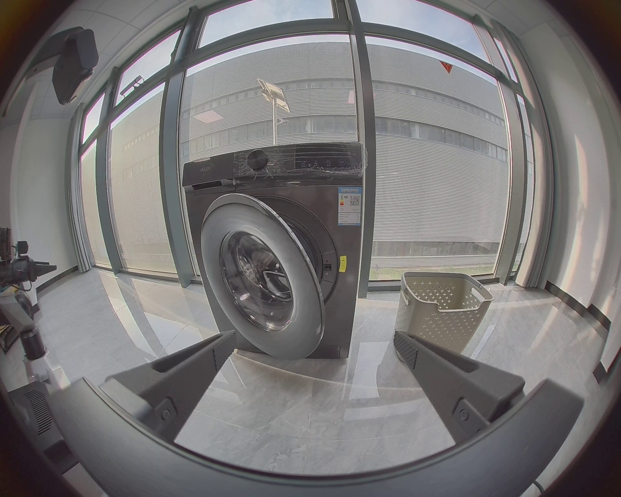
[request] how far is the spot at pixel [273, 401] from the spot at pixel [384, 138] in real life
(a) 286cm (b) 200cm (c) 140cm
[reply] c
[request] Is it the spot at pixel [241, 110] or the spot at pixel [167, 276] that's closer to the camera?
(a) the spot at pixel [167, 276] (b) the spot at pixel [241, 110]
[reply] b
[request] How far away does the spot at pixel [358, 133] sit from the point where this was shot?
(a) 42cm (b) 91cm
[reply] b
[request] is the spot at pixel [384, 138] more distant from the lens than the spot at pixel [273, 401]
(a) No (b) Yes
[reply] b
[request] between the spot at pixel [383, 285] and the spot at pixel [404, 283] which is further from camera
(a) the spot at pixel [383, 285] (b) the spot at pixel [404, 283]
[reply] a
